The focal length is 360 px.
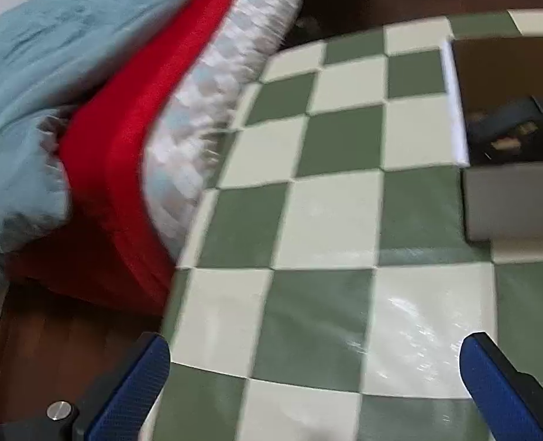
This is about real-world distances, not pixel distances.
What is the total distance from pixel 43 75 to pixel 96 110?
154 millimetres

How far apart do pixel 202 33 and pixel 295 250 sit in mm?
442

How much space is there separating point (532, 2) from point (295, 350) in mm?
1476

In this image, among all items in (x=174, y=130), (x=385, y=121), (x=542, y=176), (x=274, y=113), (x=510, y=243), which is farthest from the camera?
(x=174, y=130)

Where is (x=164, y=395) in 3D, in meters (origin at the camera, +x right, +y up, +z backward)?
(-0.083, -0.128, -0.238)

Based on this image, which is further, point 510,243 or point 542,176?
point 510,243

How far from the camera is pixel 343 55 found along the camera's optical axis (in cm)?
36.4

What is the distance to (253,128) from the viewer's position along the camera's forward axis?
358mm

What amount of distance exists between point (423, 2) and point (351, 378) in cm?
146.8

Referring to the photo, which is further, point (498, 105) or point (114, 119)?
point (114, 119)

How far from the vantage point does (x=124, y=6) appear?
599mm

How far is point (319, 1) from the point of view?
151.1 centimetres

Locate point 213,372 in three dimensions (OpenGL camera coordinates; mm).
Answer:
(-42, -104, -230)

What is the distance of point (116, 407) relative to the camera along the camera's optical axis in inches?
2.90

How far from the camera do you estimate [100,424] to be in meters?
0.066

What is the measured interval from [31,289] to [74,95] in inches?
47.96

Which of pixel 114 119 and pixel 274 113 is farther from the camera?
pixel 114 119

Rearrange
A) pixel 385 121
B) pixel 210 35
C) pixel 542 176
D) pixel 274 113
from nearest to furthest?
pixel 542 176, pixel 385 121, pixel 274 113, pixel 210 35

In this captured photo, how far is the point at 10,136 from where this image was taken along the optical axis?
16.61 inches

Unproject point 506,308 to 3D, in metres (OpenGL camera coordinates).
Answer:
(0.128, -0.049, -0.163)

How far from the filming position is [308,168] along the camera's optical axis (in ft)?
0.954

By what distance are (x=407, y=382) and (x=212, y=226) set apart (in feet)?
0.662

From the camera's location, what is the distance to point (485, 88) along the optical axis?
21.7cm
